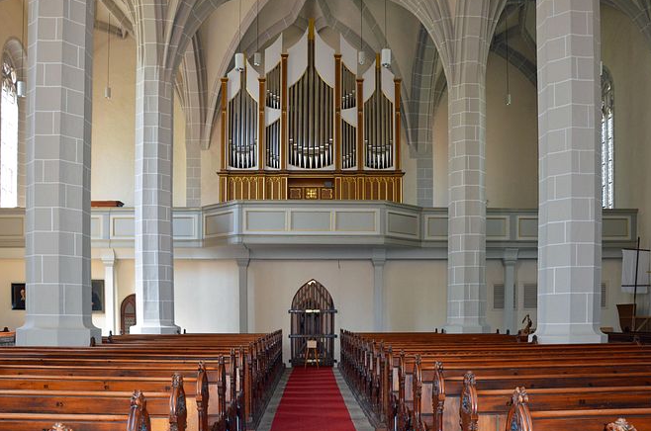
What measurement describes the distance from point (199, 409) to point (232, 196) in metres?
15.6

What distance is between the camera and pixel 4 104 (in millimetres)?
21289

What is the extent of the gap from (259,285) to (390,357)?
1354 centimetres

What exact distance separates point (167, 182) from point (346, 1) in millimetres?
9345

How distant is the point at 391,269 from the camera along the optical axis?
22.0m

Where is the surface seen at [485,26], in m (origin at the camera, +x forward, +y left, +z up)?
(16.81, -3.31, 3.93)

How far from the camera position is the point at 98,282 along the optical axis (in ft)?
72.2

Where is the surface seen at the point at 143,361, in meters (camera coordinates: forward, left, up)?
(7.32, 1.64, -1.32)

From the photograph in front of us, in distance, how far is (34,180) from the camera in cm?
1033

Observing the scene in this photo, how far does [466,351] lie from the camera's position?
9.02 m

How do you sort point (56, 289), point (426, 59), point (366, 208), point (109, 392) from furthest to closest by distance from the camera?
point (426, 59) > point (366, 208) > point (56, 289) > point (109, 392)

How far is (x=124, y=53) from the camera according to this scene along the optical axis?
23937 mm

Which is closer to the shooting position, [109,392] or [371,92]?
[109,392]

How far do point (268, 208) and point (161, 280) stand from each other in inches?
158

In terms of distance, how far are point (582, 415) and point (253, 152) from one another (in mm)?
17414

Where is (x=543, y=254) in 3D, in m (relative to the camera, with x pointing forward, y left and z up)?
(10.58, -2.84, -0.51)

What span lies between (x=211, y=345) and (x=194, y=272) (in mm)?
11111

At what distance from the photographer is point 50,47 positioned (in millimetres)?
10416

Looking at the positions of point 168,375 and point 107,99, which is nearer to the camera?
point 168,375

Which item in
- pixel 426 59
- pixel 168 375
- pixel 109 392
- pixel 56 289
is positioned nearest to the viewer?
pixel 109 392

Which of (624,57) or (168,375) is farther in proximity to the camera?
(624,57)

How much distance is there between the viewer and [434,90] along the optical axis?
24.0 meters

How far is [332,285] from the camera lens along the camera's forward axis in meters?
21.9
